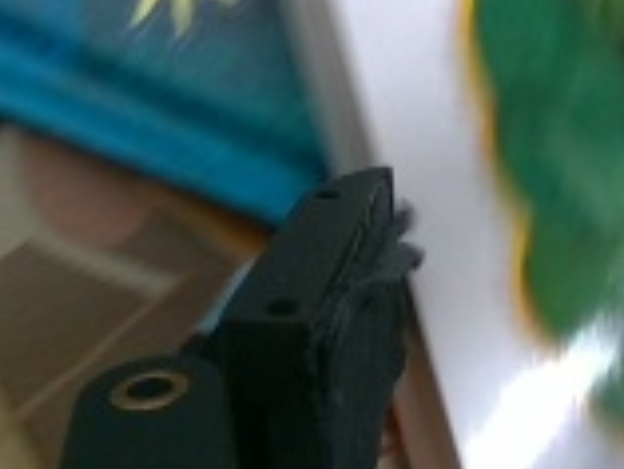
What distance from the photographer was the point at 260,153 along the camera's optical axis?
116mm

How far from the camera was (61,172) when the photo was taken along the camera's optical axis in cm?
11.6

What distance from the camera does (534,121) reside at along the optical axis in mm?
122

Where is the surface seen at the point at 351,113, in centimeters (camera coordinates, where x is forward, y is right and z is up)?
(11.2, 0.5, 1.5)

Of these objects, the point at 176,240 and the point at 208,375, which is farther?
the point at 176,240

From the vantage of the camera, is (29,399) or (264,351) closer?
(264,351)

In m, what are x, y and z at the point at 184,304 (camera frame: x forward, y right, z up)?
(0.120, -0.016, -0.009)

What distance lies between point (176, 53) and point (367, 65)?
2.3cm

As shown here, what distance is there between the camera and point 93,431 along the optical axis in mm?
68

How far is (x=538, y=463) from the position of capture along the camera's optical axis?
0.11m

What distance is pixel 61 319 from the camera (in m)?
0.12

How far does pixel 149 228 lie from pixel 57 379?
0.02 m

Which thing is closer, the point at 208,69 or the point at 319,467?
the point at 319,467

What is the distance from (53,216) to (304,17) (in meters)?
0.04

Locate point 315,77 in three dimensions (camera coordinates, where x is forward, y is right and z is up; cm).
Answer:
(11.7, 0.1, 2.1)

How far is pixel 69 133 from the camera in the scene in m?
0.11

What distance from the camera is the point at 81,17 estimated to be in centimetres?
10.9

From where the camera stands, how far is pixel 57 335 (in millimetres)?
115

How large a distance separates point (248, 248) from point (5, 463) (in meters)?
0.05

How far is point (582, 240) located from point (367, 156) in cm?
3.4
